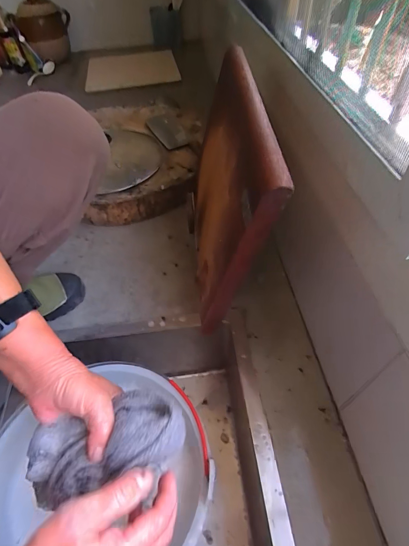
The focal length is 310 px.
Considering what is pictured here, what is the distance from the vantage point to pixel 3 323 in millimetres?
292

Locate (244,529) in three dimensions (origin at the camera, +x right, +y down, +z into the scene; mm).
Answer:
(68, 429, 521)

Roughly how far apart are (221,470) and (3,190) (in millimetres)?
568

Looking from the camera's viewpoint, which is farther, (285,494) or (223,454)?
(223,454)

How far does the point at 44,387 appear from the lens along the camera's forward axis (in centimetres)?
30.4

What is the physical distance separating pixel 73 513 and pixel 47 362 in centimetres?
13.2

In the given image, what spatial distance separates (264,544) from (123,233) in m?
0.635

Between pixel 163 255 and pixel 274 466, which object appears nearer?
pixel 274 466

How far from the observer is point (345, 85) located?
22.76 inches

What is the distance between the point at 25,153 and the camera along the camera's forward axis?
339 millimetres

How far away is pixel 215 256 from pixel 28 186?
0.242 metres

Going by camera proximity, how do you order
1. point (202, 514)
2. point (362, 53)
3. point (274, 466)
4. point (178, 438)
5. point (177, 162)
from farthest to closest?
point (177, 162) > point (362, 53) > point (274, 466) > point (202, 514) > point (178, 438)

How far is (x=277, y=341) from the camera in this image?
1.720ft

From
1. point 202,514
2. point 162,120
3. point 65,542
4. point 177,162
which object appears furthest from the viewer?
point 162,120

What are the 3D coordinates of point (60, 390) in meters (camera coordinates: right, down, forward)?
(-0.138, 0.113, 0.300)

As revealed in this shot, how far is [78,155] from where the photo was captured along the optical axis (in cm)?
33.9

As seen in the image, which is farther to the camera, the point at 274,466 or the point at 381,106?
the point at 381,106

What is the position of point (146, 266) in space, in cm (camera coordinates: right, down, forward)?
(-11.9, -1.4, 64.4)

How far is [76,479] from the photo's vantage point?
284 millimetres

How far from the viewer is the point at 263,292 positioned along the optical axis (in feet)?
1.913

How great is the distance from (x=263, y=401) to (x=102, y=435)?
25.6cm

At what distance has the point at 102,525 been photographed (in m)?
0.228

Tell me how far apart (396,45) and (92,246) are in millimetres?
658
